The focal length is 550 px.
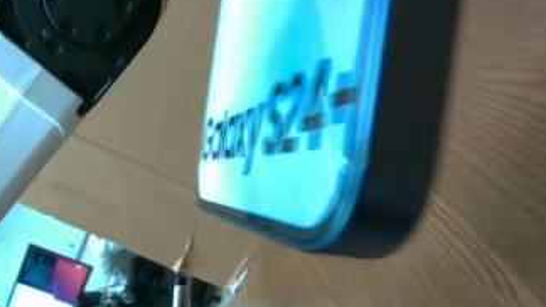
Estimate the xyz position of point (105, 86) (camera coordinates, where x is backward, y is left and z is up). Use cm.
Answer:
(-23.9, 7.4, 3.0)

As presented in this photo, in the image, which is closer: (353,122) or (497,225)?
(353,122)

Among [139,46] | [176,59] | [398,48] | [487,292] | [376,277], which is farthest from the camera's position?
[176,59]

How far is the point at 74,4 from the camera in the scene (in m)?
0.216

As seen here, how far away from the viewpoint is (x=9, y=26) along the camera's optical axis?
0.221 m

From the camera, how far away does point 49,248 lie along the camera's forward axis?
3.849m

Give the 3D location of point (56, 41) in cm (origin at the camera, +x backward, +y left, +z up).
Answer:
(-22.2, 9.0, 4.7)

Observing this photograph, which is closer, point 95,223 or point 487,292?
point 487,292

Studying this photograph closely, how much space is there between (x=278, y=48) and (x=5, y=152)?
207mm

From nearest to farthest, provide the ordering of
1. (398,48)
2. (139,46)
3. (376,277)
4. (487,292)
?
(398,48) < (139,46) < (487,292) < (376,277)

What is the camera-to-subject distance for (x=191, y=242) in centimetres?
88.5

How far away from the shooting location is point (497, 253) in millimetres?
427

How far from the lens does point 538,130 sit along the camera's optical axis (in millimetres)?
453

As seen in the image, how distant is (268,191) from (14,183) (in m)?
0.217

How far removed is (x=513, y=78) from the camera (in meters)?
0.513

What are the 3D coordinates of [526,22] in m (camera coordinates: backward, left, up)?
(-0.532, -0.219, 0.113)

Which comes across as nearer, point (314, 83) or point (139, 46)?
point (314, 83)

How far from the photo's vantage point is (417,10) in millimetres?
46

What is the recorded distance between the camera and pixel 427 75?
46 millimetres

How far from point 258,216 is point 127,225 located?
829 millimetres

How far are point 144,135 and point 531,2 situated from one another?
0.524 metres

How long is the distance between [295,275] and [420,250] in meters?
0.258
